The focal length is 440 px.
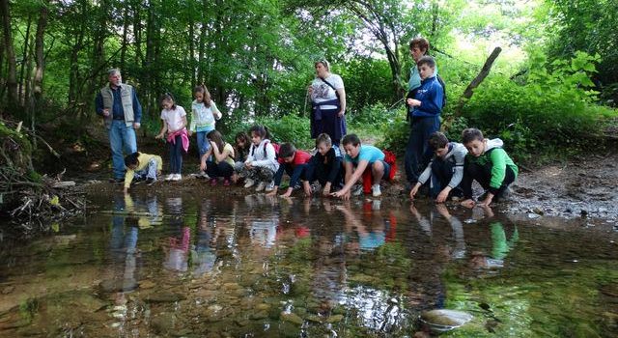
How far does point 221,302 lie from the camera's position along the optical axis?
211 cm

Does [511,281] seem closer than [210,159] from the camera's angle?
Yes

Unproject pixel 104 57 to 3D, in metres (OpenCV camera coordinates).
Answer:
(-6.32, -3.45, 13.58)

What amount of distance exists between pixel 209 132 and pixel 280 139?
4938 millimetres

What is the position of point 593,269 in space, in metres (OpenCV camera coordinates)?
(1.76, 0.63, 2.72)

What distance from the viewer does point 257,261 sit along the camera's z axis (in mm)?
2844

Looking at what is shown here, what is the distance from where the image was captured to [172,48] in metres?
12.2

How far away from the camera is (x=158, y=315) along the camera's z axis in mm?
1937

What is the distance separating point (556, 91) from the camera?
25.1 feet

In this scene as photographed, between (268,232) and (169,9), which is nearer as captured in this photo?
(268,232)

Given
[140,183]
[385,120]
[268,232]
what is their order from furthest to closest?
[385,120], [140,183], [268,232]

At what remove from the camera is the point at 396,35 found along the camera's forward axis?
728 inches

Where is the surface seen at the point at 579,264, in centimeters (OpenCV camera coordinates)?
(178, 62, 288)

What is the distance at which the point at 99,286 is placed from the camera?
7.52 feet

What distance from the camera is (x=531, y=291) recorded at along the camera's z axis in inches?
90.2

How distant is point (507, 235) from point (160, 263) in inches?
115

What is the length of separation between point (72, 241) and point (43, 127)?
419 inches

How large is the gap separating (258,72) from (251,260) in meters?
9.77

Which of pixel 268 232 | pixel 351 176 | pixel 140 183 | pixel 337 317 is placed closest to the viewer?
pixel 337 317

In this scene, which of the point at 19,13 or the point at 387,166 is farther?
the point at 19,13

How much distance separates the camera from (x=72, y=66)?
12312 mm

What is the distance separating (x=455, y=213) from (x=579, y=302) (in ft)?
10.3

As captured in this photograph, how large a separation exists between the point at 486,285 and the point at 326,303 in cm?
92
